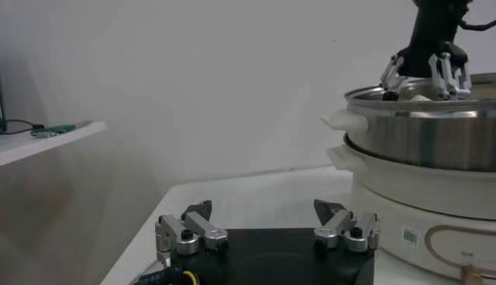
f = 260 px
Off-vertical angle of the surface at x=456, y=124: 2 deg
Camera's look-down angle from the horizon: 15 deg
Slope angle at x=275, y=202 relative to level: 0 deg
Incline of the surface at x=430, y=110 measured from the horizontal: 89 deg
